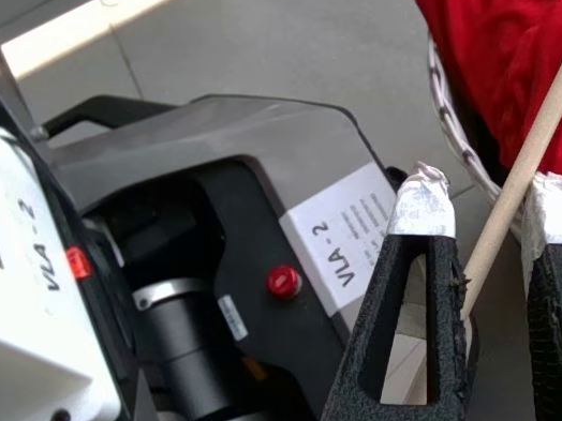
Of the two, point x=503, y=329 and point x=473, y=135, the farther is point x=503, y=329.
The camera sees point x=121, y=251 at a depth of 28.2 inches.
The depth of point x=491, y=404 is 29.5 inches.
Of the pair point x=329, y=216 and point x=117, y=30, the one farther out is point x=117, y=30.
Along the camera's viewing axis, point x=260, y=188 is 25.6 inches out.
